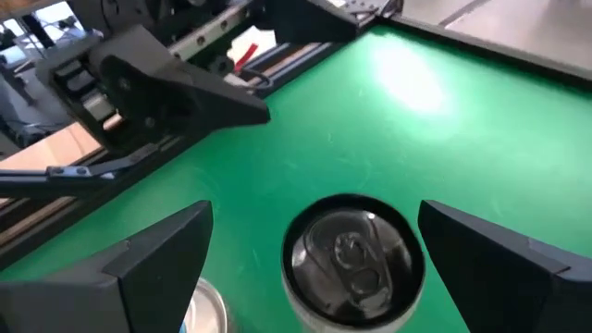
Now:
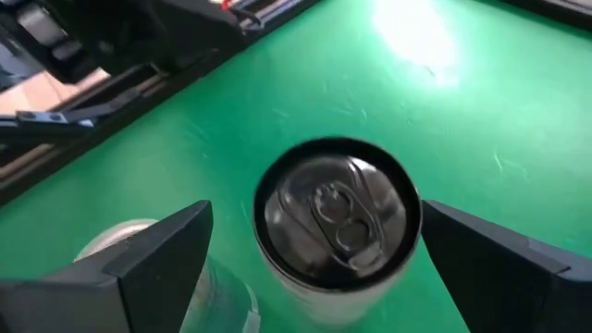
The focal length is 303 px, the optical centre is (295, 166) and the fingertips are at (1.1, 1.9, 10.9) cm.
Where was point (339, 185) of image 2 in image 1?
[356, 236]
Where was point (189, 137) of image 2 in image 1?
[203, 187]
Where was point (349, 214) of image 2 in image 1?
[362, 262]
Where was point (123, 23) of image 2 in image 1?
[164, 103]
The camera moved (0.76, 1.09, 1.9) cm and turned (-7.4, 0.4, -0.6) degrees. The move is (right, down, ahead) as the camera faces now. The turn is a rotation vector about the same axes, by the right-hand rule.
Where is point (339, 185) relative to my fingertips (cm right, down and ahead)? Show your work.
In image 1: (356, 236)
Lens distortion: small
Without the rotation = (356, 236) rotated by (7.4, -0.4, 0.6) degrees = (352, 196)
Disparity in x = 352 - 339 = 13 px
Pixels from centre = 352 - 295 = 57 px
Depth = (focal length * move right - pixels from centre * move ahead) / disparity = (303 * 0.76 - 57 * 1.9) / 13 = (230.28 - 108.3) / 13 = 121.98 / 13 = 9.4 cm
Right of the camera = (x - centre x) * depth / focal length = (339 - 295) * 9.4 / 303 = 1.4 cm
Down from the camera = (y - centre y) * depth / focal length = (185 - 166) * 9.4 / 303 = 0.6 cm
From the fingertips = (right, down, depth) - fingertips = (1.4, 0.6, 9.4) - (1.1, 1.9, 10.9) = (0.3, -1.3, -1.5) cm
Between the fingers? maybe
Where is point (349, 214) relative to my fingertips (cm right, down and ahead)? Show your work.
In image 1: (362, 262)
Lens distortion: small
Without the rotation = (362, 262) rotated by (7.4, -0.4, 0.6) degrees = (357, 221)
Disparity in x = 357 - 349 = 8 px, too small to triangulate
Estimated depth ~ 9.4 cm
Right of the camera = (x - centre x) * depth / focal length = (349 - 295) * 9.4 / 303 = 1.7 cm
Down from the camera = (y - centre y) * depth / focal length = (214 - 166) * 9.4 / 303 = 1.5 cm
From the fingertips = (right, down, depth) - fingertips = (1.7, 1.5, 9.4) - (1.1, 1.9, 10.9) = (0.6, -0.4, -1.5) cm
Between the fingers? yes
